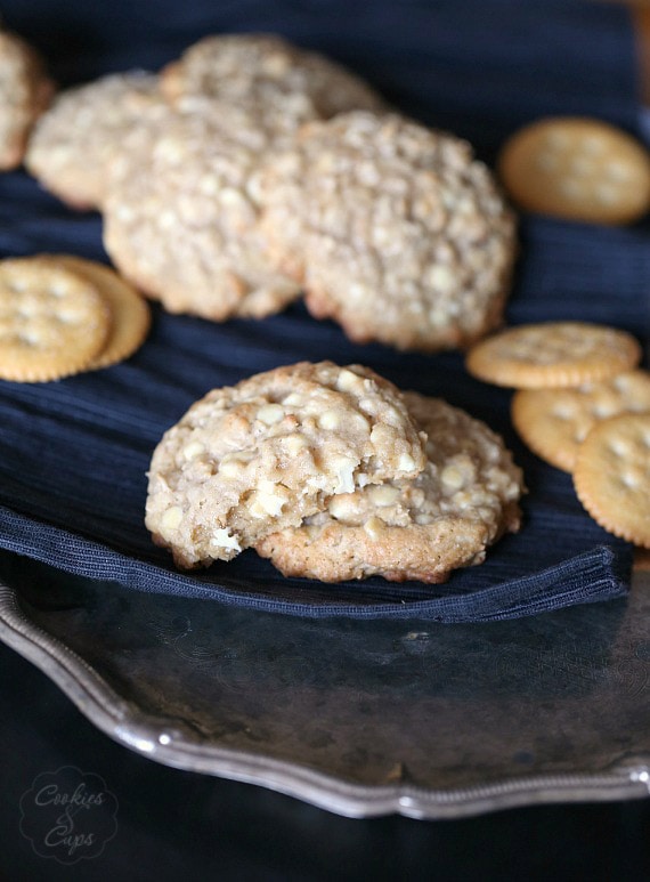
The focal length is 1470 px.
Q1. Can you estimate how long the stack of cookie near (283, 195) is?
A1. 13.5 cm.

